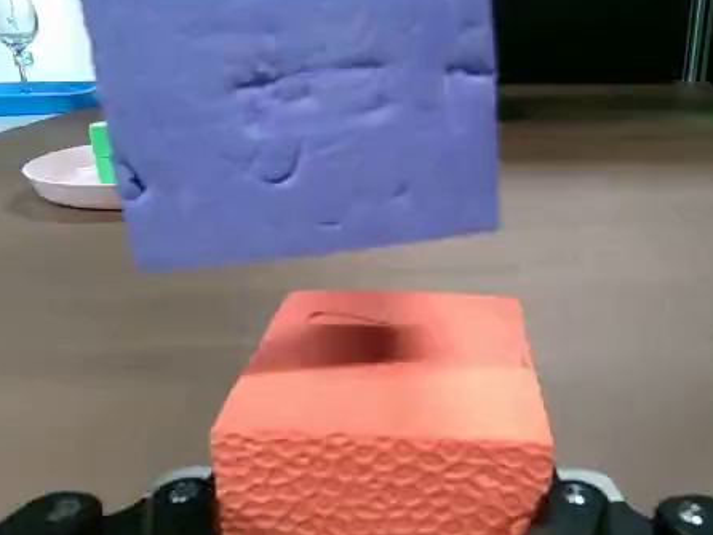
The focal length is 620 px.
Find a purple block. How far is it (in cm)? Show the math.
Pixel: (293, 47)
Edges: (95, 62), (491, 24)
Span in pixels = √((491 − 95)² + (62 − 24)²) = 398 px
Actual span ≈ 5.4 cm
Distance from the camera = focal length × actual span / span in pixels = 620 × 5.4 / 398 = 8.4 cm
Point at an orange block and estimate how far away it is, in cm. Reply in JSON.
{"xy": [381, 454], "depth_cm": 10.5}
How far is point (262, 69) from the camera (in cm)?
8.6
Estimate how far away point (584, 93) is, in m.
1.17
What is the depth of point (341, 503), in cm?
10.7
